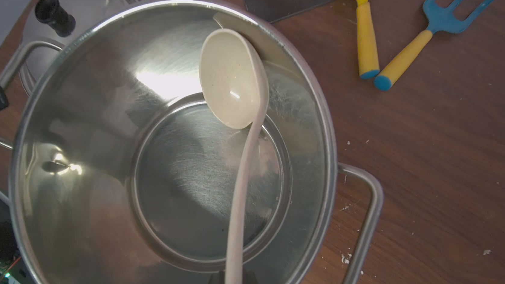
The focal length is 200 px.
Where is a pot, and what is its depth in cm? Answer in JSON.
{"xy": [125, 158], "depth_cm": 27.1}
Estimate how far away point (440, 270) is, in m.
0.27
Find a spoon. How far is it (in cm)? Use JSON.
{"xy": [231, 70], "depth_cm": 18.8}
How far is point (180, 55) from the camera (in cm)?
22.3
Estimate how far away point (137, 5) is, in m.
0.17
